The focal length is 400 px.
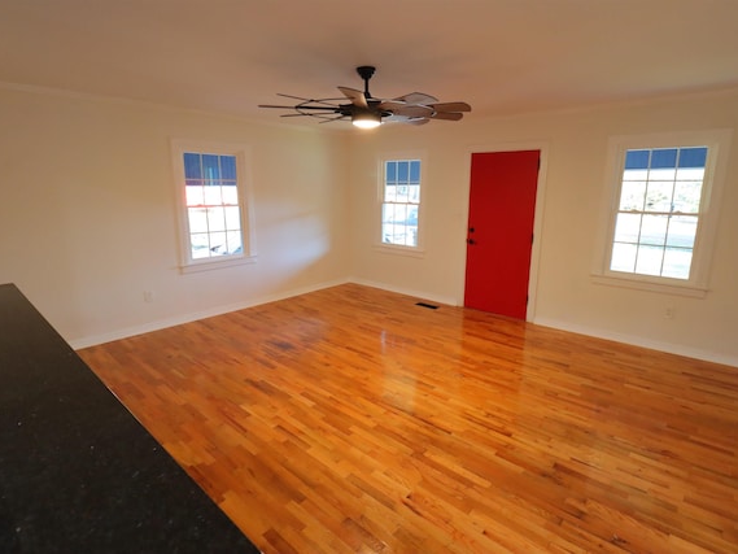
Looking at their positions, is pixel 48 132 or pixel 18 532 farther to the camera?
pixel 48 132

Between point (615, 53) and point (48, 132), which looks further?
point (48, 132)

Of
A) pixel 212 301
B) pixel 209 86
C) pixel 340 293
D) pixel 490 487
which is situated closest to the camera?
pixel 490 487

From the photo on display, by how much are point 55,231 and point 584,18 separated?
4544 mm

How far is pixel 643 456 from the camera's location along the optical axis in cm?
241

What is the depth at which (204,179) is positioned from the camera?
488cm

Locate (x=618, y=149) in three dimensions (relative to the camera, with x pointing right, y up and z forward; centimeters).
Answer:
(254, 129, 395)

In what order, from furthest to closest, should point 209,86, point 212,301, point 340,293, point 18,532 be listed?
point 340,293, point 212,301, point 209,86, point 18,532

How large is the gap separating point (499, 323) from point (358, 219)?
292cm

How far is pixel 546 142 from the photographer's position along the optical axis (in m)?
4.41

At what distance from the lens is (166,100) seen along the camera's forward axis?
13.4ft

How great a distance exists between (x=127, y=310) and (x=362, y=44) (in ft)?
12.1

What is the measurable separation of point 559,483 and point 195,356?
3225mm

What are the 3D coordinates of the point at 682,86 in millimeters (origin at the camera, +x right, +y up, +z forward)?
(2642, 1603, 3242)

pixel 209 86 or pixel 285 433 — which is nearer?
pixel 285 433

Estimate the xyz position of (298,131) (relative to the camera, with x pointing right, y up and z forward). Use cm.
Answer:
(-99, 206, 565)

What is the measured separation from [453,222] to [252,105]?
9.30 feet

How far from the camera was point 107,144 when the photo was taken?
4014 mm

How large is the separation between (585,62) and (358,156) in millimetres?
4014

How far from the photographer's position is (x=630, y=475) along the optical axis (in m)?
2.25

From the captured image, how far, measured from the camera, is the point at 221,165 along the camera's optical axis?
5.00 m

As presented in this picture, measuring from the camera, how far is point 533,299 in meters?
4.76

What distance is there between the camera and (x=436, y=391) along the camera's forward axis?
3.20 m
